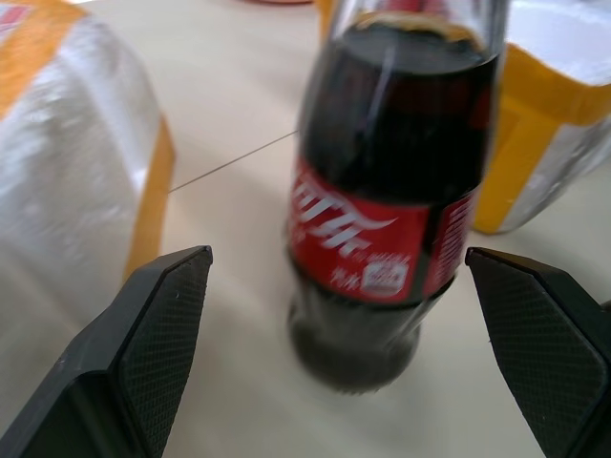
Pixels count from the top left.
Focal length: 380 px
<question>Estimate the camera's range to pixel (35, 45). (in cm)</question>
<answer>Approx. 15.9 centimeters.</answer>
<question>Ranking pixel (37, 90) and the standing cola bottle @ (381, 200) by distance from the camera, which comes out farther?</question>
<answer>Pixel (37, 90).</answer>
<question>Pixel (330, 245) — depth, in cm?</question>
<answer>Approx. 9.5 centimeters.</answer>
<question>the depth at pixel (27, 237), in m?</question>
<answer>Approx. 0.108 meters.</answer>
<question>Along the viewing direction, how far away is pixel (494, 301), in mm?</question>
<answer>Approx. 89 millimeters.</answer>
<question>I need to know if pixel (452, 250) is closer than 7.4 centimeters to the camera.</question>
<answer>No.</answer>
